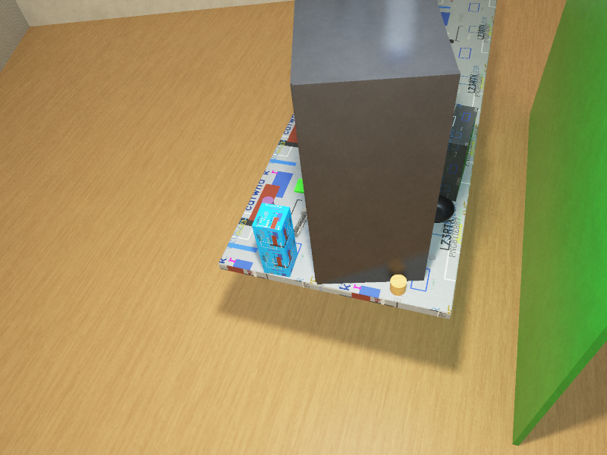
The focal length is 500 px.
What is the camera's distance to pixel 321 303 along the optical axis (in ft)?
6.808

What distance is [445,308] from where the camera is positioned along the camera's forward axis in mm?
1197

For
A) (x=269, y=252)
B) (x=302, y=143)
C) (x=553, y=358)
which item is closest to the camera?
(x=302, y=143)

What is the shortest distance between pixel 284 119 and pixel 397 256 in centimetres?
186.0

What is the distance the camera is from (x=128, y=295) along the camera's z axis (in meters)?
2.189

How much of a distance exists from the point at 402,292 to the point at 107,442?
1267 mm

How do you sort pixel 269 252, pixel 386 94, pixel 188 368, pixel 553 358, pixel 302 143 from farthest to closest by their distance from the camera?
pixel 188 368, pixel 553 358, pixel 269 252, pixel 302 143, pixel 386 94

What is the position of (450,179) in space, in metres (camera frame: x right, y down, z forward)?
(0.399, -0.131, 1.350)

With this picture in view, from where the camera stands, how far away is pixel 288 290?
2130 mm

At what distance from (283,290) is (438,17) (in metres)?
1.430

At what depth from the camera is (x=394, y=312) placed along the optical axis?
6.621 feet

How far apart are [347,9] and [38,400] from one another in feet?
5.988

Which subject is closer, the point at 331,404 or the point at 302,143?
the point at 302,143

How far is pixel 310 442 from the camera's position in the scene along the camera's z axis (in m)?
1.729

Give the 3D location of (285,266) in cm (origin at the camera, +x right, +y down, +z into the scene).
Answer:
(-4.5, 9.9, 125.8)

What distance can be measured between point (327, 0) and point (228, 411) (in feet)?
4.728

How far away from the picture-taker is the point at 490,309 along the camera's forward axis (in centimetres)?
198.8

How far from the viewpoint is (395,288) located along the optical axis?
3.965ft

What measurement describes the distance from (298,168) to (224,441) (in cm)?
99.8

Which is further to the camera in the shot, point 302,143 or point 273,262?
point 273,262

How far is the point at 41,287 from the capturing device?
2260mm

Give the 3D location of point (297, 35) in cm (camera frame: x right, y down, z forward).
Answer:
(-1.0, -35.2, 90.9)
